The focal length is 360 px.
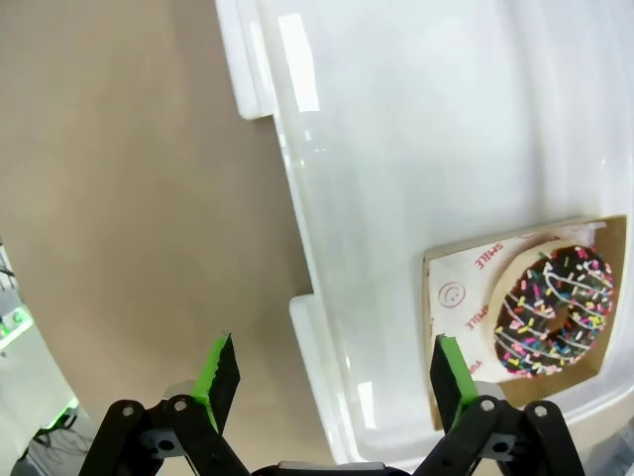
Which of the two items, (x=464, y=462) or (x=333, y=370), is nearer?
(x=464, y=462)

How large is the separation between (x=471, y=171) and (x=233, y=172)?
0.449 ft

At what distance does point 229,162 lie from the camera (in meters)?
0.196

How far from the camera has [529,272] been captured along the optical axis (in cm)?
18.0

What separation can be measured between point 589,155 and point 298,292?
214mm

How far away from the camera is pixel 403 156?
0.191 metres

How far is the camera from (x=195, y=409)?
0.294ft

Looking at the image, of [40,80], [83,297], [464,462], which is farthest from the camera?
[83,297]

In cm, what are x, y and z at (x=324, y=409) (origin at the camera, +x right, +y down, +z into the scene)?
(0.2, 10.8, 22.3)

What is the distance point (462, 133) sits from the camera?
0.186m

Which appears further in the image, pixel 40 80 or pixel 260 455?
pixel 260 455

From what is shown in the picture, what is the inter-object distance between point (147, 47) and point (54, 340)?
0.811 ft

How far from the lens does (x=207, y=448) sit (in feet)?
0.244

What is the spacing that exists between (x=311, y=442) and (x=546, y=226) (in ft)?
0.794

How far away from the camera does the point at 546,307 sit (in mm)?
176

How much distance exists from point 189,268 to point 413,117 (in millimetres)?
162

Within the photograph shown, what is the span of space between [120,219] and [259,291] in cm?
10.3

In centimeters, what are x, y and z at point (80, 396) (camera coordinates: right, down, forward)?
(-22.7, 14.1, 26.3)

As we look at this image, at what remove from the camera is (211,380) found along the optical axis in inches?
4.12

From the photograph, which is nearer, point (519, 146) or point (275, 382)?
point (519, 146)

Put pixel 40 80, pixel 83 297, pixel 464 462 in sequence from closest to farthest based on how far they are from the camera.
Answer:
pixel 464 462, pixel 40 80, pixel 83 297

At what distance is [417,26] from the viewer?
16.7 cm

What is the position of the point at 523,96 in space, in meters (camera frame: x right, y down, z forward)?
(0.119, -0.088, 0.177)
